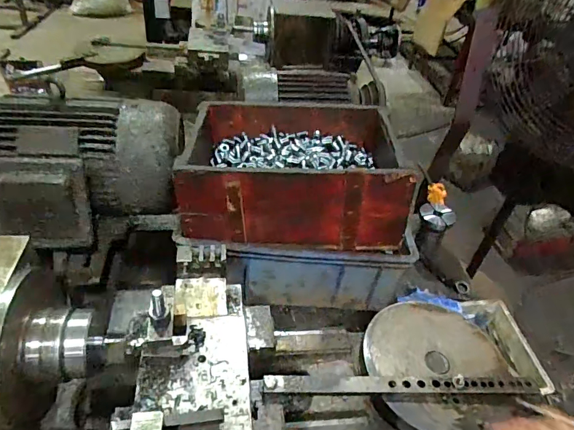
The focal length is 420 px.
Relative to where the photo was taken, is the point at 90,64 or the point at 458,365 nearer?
the point at 458,365

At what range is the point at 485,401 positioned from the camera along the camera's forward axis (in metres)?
0.503

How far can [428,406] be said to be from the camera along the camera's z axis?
0.496 metres

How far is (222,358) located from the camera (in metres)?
0.454

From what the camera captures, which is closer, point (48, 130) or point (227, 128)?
point (48, 130)

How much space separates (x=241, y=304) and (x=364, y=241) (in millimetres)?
220

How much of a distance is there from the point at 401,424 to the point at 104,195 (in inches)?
20.88

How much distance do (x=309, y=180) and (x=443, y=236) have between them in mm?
382

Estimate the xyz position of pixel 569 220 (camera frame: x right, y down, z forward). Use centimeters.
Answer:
(131.4, 2.7, 196.2)

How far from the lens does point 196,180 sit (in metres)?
0.612

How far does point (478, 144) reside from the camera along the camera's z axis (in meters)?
2.425

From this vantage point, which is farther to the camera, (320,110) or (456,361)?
(320,110)

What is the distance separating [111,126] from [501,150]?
2.259 meters

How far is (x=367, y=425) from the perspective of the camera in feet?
1.611

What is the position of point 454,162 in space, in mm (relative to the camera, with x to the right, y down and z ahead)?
(1007, -316, 2536)

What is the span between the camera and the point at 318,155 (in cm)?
72.8

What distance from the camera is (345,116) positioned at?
0.793m

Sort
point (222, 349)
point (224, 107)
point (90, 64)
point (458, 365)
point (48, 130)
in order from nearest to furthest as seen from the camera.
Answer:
point (222, 349), point (458, 365), point (48, 130), point (224, 107), point (90, 64)

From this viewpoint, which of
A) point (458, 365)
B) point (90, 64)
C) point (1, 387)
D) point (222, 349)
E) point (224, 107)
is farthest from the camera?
point (90, 64)

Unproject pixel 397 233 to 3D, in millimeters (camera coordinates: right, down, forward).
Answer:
(176, 30, 670)

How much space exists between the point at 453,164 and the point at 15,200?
7.640 ft

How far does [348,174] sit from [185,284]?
272mm

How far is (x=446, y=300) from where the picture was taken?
72.6 cm
